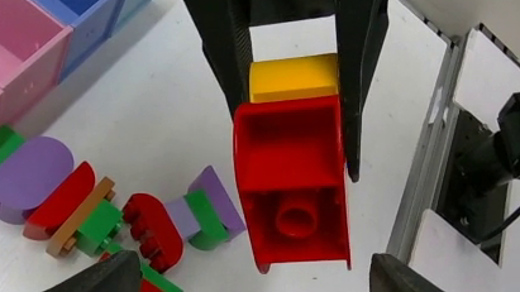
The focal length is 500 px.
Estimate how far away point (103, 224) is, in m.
0.361
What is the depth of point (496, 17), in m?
0.794
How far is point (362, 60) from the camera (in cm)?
16.6
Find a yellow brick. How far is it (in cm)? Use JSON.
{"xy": [309, 76], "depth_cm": 17.3}
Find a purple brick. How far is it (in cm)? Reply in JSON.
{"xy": [22, 183], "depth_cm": 34.3}
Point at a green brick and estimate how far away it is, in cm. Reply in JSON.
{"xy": [3, 143], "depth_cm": 34.7}
